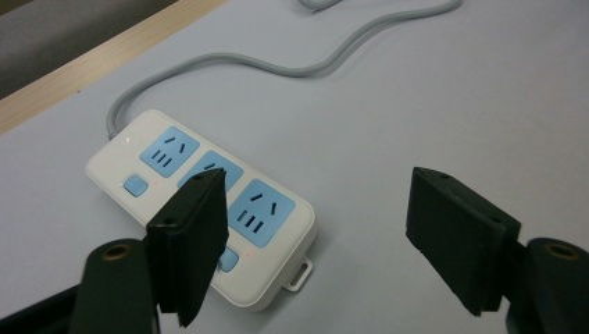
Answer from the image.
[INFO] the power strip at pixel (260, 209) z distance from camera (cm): 18.4
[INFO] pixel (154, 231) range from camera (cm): 6.9
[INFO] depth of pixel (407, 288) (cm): 18.2
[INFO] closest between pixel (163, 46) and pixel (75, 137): pixel (75, 137)
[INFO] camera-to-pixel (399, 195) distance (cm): 21.3
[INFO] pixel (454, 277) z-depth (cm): 8.0
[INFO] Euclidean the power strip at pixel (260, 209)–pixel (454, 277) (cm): 12.2
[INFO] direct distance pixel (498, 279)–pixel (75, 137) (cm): 32.8
